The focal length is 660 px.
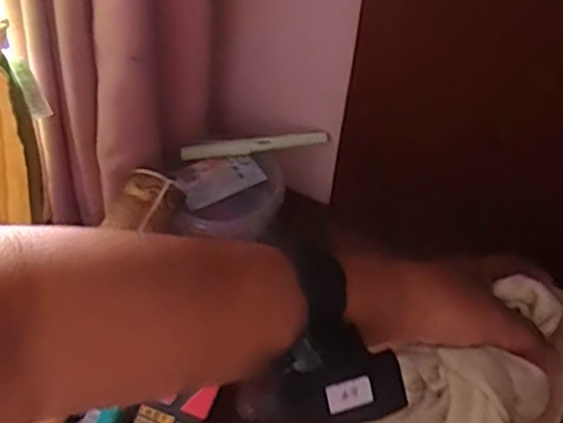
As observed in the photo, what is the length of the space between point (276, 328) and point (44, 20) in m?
0.29

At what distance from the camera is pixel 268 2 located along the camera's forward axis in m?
0.57

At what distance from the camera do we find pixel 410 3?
47.2 cm

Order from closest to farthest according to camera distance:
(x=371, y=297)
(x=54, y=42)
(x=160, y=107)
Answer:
(x=371, y=297) < (x=54, y=42) < (x=160, y=107)

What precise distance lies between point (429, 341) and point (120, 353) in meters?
0.18

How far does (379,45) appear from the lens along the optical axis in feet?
1.63

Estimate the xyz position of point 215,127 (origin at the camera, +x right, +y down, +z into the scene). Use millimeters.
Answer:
(-66, -84, 653)

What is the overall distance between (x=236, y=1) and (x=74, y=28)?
15.4 cm

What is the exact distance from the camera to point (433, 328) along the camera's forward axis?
375 millimetres

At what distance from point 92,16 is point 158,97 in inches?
3.59

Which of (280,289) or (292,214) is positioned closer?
(280,289)

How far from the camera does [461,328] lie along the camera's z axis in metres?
0.38

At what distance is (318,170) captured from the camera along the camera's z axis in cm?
64.8

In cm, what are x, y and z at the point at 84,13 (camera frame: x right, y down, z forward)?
(-13.9, -14.0, 45.7)

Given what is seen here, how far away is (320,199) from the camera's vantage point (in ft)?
2.21

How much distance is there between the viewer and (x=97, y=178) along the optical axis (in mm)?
577

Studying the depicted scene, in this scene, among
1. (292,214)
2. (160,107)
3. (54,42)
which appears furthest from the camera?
(292,214)

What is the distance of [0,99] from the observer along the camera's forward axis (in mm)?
388

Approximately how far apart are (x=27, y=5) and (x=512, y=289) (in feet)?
1.22

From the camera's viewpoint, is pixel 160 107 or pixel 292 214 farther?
pixel 292 214

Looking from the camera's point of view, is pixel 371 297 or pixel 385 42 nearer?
pixel 371 297

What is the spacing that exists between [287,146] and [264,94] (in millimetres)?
58

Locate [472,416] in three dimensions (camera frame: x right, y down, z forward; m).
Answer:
(0.105, 0.113, 0.366)
